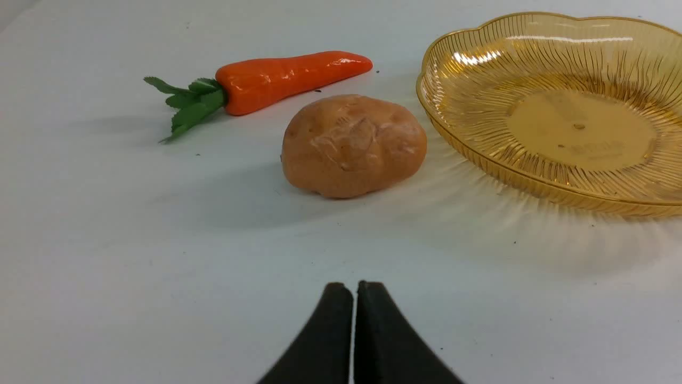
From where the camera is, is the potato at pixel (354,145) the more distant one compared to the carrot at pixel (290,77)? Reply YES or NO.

NO

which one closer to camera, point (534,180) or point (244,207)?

point (534,180)

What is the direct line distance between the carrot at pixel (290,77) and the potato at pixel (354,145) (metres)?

~0.150 m

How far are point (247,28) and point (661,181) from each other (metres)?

~0.419 m

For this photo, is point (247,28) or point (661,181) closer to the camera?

point (661,181)

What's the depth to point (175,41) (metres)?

~0.512 m

